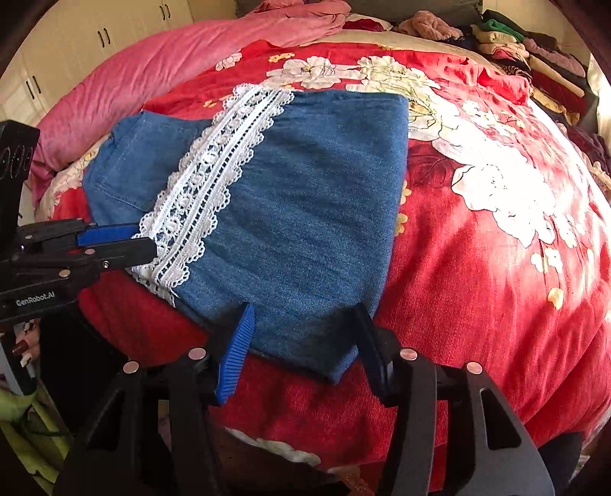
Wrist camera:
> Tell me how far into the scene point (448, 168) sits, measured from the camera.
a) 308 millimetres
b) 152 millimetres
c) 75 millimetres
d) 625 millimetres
b) 152 millimetres
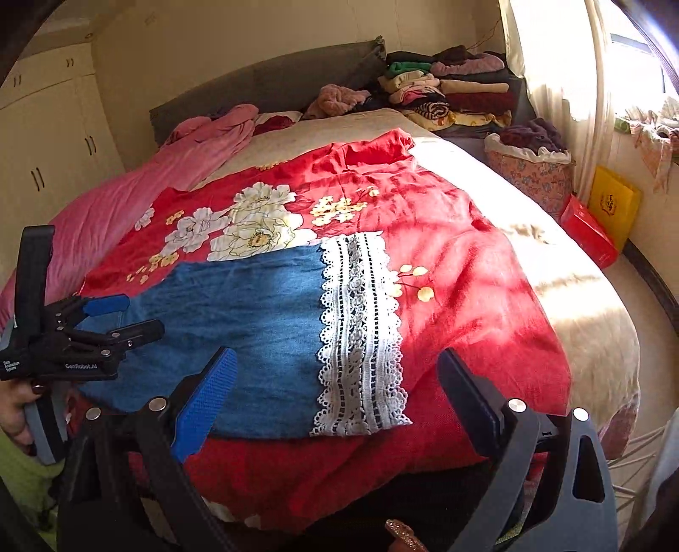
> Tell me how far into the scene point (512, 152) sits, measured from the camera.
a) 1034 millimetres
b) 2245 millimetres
a) 1034 millimetres
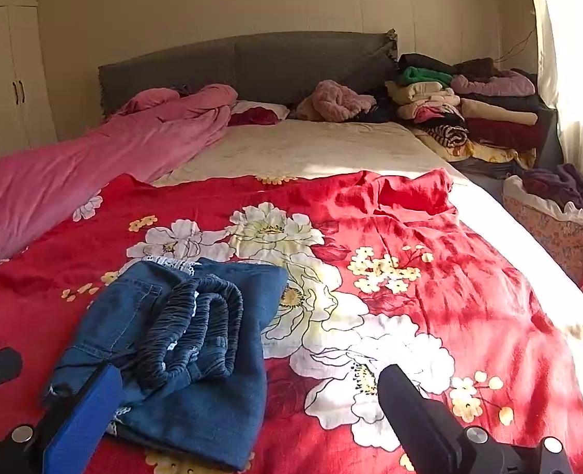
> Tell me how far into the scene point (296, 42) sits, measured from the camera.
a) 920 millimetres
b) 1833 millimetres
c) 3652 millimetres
b) 1833 millimetres
